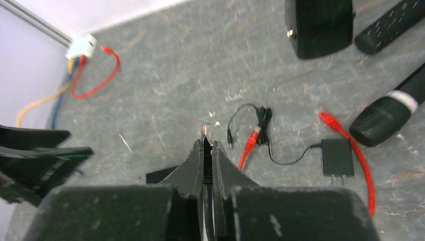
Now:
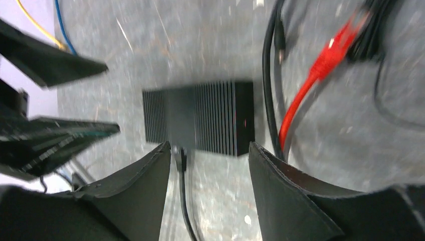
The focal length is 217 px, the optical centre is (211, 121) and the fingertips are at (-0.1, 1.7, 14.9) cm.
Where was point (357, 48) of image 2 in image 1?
[259, 139]
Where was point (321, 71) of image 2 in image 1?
[248, 148]
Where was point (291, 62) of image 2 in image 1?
[235, 148]
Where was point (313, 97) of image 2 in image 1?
[248, 162]
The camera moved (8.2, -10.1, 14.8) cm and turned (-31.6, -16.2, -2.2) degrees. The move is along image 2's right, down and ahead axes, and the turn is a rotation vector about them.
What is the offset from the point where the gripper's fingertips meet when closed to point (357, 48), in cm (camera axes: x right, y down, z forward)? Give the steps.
Match in image 1: (259, 139)
Lens distortion: small
With the camera's turn undone = (259, 139) rotated by (31.6, 16.2, 2.2) degrees = (344, 8)
Disparity in y = 8 - 48 = -40 px
Pixels from centre = 8 - 121 = -113 px
Depth = (focal length * move down - pixels from centre * move ahead) / disparity = (217 * (-10.1) - (-113) * 14.8) / (-40) = (-2191.7 - (-1672.4)) / (-40) = -519.3 / (-40) = 13.0 cm
Right of the camera = (x - centre x) * depth / focal length = (357 - 211) * 13.0 / 217 = 8.7 cm
Down from the camera = (y - centre y) * depth / focal length = (48 - 121) * 13.0 / 217 = -4.4 cm
Offset = (right, down, depth) - fingertips = (8.7, -4.4, 13.0) - (-0.1, 1.7, 14.9) = (8.8, -6.1, -1.9) cm
Is that point where the fingertips would close? no
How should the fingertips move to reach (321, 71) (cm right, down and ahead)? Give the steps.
Match in image 1: (248, 148)
Lens distortion: small
With the camera's turn undone = (248, 148) rotated by (31.6, 16.2, 2.2) degrees = (326, 21)
Disparity in y = 21 - 71 = -50 px
Pixels from centre = 21 - 121 = -100 px
Depth = (focal length * move down - pixels from centre * move ahead) / disparity = (217 * (-10.1) - (-100) * 14.8) / (-50) = (-2191.7 - (-1480)) / (-50) = -711.7 / (-50) = 14.2 cm
Right of the camera = (x - centre x) * depth / focal length = (321 - 211) * 14.2 / 217 = 7.2 cm
Down from the camera = (y - centre y) * depth / focal length = (71 - 121) * 14.2 / 217 = -3.3 cm
Offset = (right, down, depth) - fingertips = (7.2, -3.3, 14.2) - (-0.1, 1.7, 14.9) = (7.3, -5.0, -0.7) cm
Is that point where the fingertips would close? no
